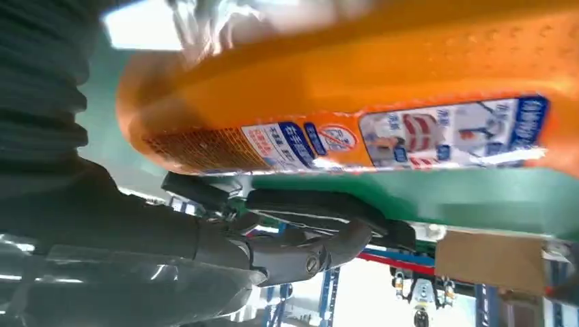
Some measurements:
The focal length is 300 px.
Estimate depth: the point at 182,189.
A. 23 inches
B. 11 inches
A
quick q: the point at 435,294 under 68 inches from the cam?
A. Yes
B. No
B
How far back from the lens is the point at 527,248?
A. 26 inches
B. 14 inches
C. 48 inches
A
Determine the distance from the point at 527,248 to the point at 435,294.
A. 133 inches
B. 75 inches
A
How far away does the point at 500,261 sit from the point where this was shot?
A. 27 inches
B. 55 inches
A
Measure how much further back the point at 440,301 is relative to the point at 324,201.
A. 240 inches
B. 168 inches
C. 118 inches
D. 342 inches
C
